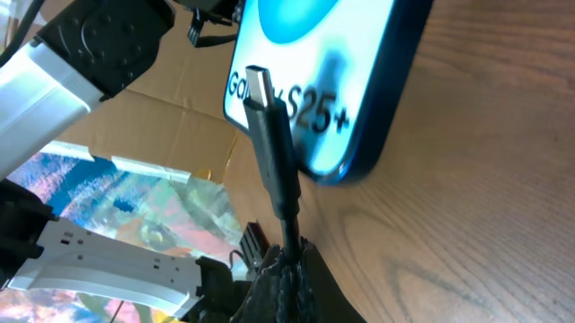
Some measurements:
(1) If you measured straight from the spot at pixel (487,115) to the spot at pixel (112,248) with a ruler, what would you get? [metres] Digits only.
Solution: 0.429
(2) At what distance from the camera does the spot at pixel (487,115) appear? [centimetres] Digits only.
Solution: 27.7
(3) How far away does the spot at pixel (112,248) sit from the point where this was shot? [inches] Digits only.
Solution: 13.4
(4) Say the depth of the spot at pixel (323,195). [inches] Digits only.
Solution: 18.6
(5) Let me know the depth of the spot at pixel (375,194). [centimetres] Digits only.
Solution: 37.5
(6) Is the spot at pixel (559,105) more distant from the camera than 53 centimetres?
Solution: nope
